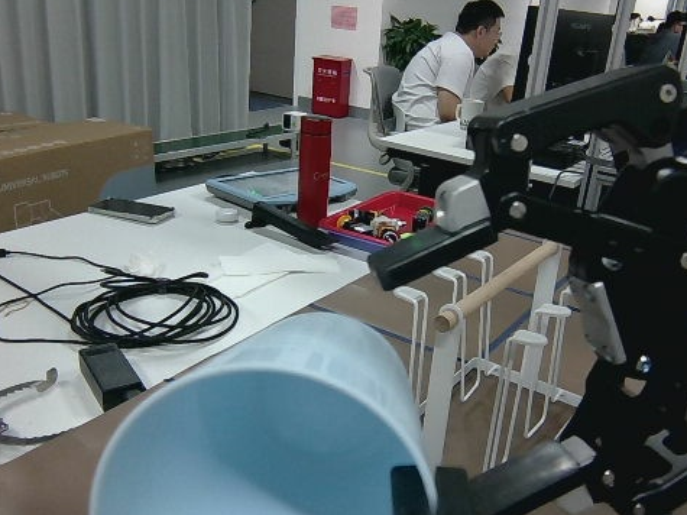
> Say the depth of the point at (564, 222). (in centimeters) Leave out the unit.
19.2
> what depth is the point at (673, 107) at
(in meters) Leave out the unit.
0.194
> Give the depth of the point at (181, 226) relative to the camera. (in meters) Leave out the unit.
1.352
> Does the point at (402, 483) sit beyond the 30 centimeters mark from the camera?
No.
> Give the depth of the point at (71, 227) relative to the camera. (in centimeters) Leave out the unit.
131.0
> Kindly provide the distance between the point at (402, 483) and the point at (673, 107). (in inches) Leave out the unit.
5.3
